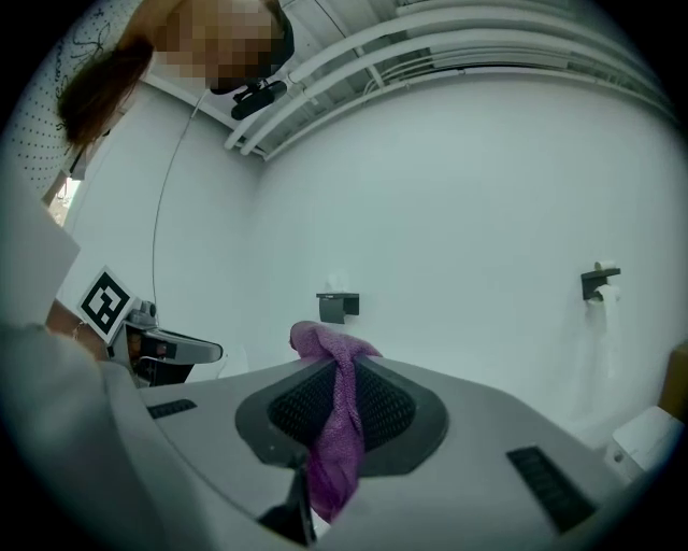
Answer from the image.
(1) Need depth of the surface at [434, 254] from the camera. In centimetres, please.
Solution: About 59.0cm.
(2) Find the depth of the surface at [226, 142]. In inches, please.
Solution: Depth: 42.4in.
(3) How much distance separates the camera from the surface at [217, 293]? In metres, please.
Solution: Estimated at 1.128m.
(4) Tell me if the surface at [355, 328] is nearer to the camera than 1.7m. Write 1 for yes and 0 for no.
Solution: 1
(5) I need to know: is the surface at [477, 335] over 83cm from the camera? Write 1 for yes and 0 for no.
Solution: 0
